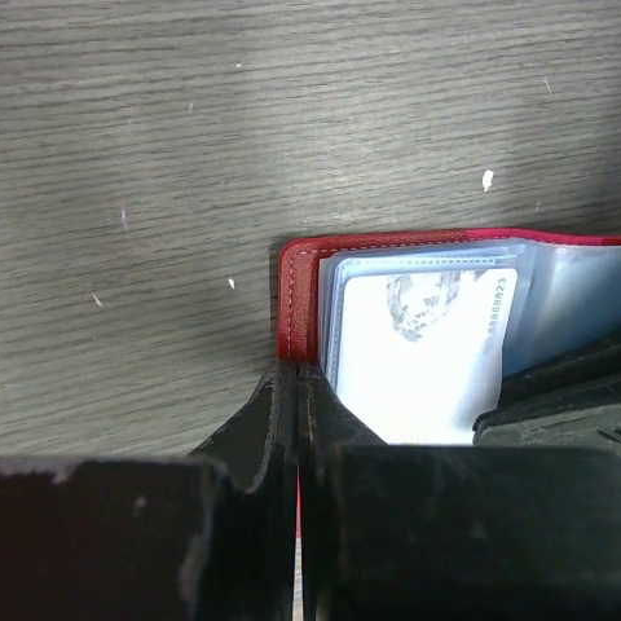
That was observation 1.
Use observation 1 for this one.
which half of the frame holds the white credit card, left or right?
Right
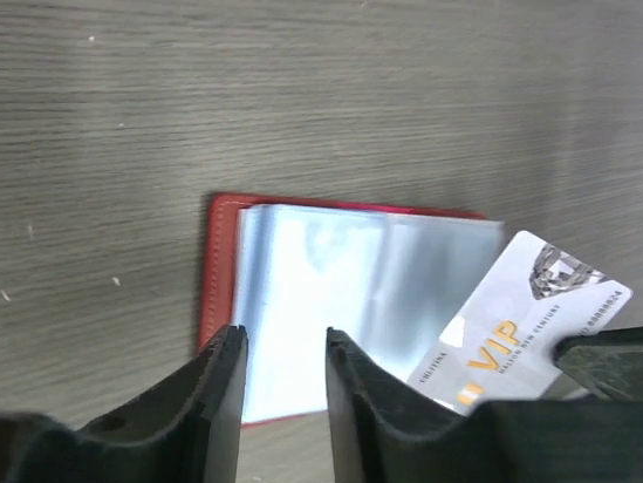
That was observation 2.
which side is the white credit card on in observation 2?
Right
